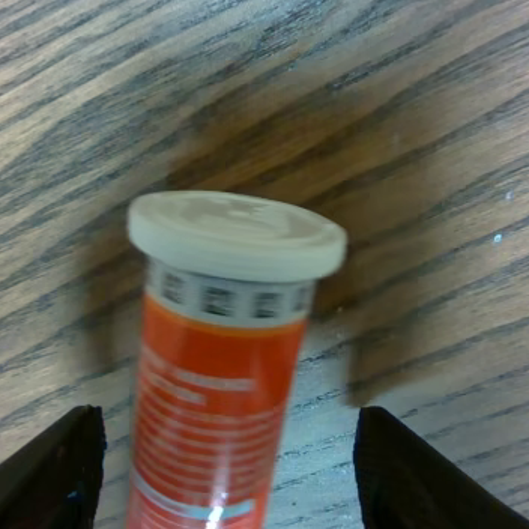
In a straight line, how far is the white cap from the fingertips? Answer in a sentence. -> It measures 0.043m.
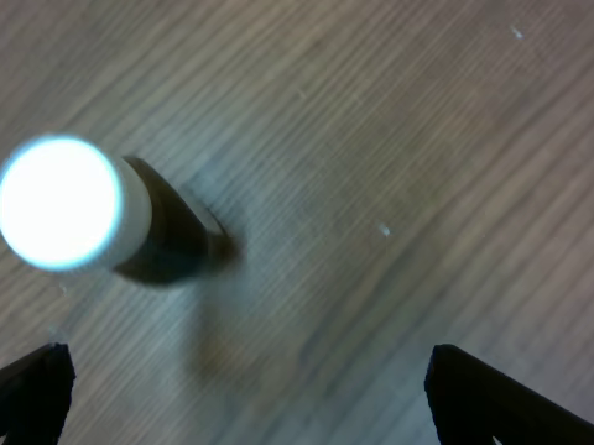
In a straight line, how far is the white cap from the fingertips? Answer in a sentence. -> It measures 0.055m.
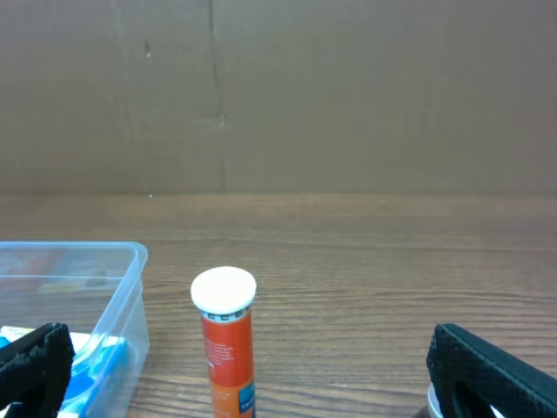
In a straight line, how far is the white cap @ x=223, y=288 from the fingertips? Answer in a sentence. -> It measures 0.103m.
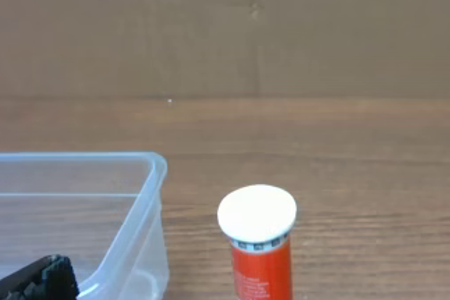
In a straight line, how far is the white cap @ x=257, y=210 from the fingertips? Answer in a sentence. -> It measures 0.104m.
